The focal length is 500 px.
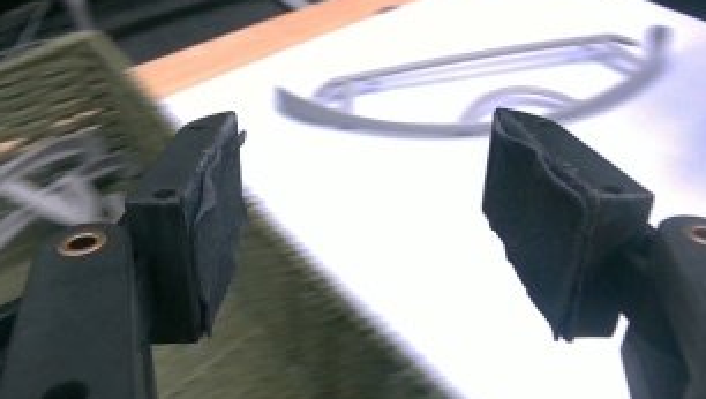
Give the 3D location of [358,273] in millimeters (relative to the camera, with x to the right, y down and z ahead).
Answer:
(3, 49, 341)

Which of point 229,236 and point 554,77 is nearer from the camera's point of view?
point 229,236

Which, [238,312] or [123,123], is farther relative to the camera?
[123,123]

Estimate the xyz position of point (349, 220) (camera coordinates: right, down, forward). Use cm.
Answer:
(-0.3, 1.5, 37.2)

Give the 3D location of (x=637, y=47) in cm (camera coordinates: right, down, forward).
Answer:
(31.2, -16.7, 55.0)

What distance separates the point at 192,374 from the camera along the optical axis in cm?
28.3

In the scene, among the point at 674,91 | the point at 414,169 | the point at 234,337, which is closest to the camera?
the point at 234,337

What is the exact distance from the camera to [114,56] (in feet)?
0.97

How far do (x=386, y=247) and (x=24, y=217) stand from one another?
237mm

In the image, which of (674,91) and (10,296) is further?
(674,91)

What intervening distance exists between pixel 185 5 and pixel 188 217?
84.22 inches

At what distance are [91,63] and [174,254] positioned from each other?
30.2 centimetres

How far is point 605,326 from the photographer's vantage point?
8.6 centimetres

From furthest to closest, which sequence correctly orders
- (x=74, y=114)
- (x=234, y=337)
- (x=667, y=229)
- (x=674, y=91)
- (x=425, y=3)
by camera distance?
(x=425, y=3)
(x=674, y=91)
(x=74, y=114)
(x=234, y=337)
(x=667, y=229)

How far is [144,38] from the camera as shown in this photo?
1.78m

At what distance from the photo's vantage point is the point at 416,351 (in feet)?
1.00

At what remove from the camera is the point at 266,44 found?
562mm

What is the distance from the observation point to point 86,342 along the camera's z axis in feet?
0.19

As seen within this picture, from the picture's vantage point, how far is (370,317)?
0.19 metres

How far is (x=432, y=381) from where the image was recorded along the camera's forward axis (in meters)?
0.17

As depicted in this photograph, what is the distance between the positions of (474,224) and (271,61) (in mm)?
273

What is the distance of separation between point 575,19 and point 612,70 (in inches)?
4.17

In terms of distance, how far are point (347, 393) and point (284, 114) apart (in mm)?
277
